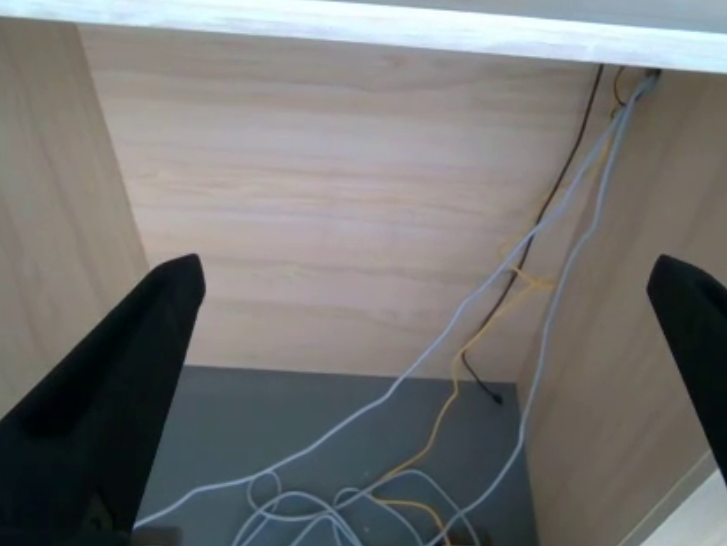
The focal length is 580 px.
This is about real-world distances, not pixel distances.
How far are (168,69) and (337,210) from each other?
1.099 ft

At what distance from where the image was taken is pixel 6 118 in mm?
700

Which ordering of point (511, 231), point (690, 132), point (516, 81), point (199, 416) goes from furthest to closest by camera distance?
point (199, 416)
point (511, 231)
point (516, 81)
point (690, 132)

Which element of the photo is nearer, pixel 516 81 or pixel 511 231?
pixel 516 81

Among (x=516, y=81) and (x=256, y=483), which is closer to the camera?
(x=516, y=81)

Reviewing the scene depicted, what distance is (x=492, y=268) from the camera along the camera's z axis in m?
1.090

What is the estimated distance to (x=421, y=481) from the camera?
1.163m

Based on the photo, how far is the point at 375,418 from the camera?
125.3 cm

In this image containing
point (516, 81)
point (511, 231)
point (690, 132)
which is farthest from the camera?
point (511, 231)

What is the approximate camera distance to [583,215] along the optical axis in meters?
0.970

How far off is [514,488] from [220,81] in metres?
0.918

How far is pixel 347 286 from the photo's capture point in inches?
44.86

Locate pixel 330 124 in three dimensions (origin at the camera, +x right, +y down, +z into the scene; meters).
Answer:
(-0.047, -0.224, 0.909)

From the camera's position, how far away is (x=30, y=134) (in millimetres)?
745

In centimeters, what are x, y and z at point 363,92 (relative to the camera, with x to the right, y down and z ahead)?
(0.3, -26.1, 87.3)

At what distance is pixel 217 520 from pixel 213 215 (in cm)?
57.7

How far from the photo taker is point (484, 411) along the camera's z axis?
1260 mm

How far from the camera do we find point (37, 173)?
76.1 cm

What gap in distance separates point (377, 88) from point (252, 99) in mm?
185

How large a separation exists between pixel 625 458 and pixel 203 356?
888 millimetres

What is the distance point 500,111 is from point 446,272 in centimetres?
33.2

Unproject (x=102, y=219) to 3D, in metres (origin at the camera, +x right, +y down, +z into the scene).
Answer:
(-0.397, -0.081, 0.931)
